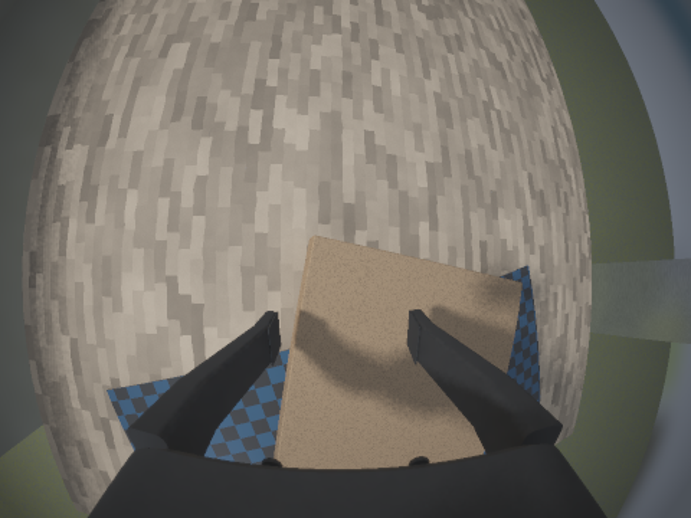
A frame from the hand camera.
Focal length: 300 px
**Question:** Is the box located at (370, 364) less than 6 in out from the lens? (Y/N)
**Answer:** N

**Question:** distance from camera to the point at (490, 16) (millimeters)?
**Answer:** 298 mm.

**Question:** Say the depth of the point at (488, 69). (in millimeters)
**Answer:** It's about 281 mm away.

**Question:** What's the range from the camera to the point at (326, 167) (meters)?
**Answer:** Depth: 0.221 m.

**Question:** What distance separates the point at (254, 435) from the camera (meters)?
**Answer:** Its depth is about 0.193 m.

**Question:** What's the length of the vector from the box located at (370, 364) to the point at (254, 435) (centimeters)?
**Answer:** About 10.5 cm, straight-line.

